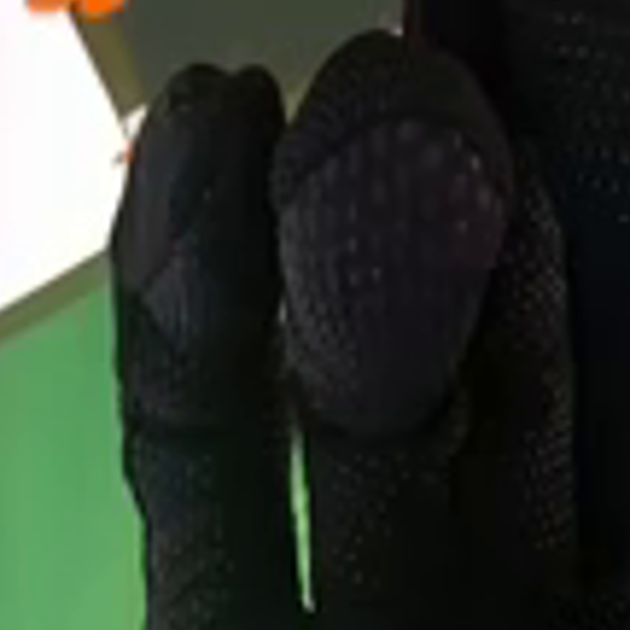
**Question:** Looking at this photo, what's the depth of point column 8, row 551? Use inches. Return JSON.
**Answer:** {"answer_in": 48.0}

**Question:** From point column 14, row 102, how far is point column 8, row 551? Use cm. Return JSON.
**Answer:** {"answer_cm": 110.6}

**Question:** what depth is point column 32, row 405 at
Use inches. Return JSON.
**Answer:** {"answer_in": 48.2}

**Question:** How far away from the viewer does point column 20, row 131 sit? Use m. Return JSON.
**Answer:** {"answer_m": 0.233}

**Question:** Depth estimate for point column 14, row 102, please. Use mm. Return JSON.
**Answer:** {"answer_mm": 217}

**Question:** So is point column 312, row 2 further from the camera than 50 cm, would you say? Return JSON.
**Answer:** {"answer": false}

